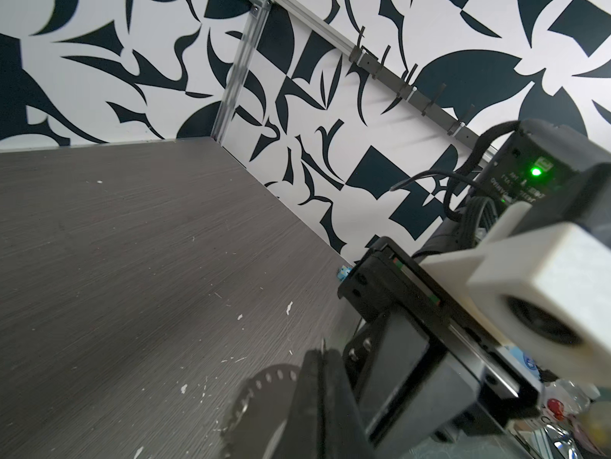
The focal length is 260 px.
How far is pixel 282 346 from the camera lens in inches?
19.63

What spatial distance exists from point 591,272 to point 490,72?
0.690m

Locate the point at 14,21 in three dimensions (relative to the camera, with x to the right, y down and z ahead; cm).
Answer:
(-45.9, -30.8, 42.4)

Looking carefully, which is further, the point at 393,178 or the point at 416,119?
the point at 393,178

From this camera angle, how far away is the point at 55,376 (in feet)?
1.093

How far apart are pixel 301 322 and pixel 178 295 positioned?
244mm

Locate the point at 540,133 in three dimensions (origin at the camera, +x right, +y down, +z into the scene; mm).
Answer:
(126, -48, 128)

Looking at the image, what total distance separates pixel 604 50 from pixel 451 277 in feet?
2.309

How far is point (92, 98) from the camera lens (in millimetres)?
574

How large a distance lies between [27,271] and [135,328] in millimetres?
163

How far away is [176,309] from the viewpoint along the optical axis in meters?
0.452

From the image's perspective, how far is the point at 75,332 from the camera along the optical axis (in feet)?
1.211

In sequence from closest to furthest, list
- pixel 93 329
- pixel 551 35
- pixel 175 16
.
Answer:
1. pixel 93 329
2. pixel 551 35
3. pixel 175 16

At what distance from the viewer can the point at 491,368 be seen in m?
0.119

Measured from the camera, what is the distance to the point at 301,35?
0.709 m

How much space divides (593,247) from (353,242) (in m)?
0.787

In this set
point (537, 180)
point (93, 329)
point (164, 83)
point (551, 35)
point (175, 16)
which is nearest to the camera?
point (537, 180)

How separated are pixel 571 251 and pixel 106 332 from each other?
49.0 cm

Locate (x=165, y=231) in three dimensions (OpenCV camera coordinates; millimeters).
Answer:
(-284, 3, 546)

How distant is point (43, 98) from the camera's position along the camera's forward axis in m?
0.513

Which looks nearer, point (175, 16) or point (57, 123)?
point (57, 123)

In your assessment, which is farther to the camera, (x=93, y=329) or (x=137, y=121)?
(x=137, y=121)

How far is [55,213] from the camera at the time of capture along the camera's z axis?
18.27 inches
